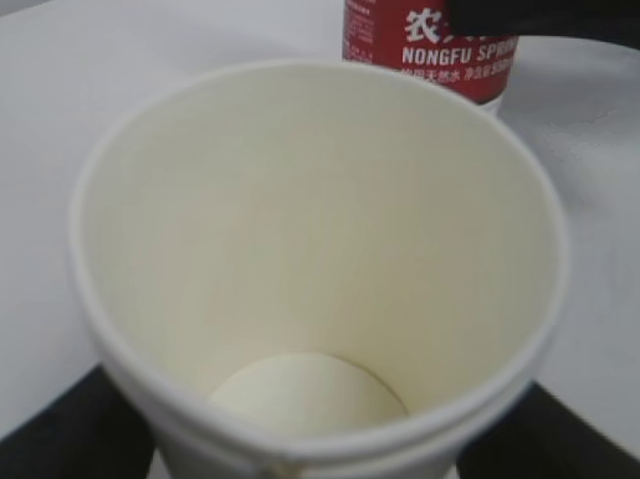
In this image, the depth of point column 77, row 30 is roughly 0.374 m.
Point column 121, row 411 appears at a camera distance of 0.096 m.
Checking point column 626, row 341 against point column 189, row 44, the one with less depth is point column 626, row 341.
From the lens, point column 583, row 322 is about 0.205 m away.
